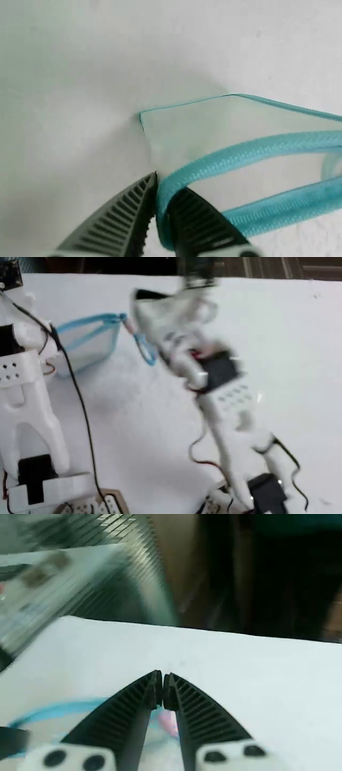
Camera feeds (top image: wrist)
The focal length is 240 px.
When pixel [195, 222] and the pouch located at [214, 129] are compared by camera distance, the farther is the pouch located at [214, 129].
Of pixel [101, 41] and pixel [150, 201], the camera is farther from pixel [101, 41].
Between pixel [150, 201] and the pouch located at [214, 129], the distance is 16 cm.
From the look of it, pixel [182, 59] is 30 cm from the camera.
From the viewpoint of this photo, pixel [291, 172] is 30 cm away.
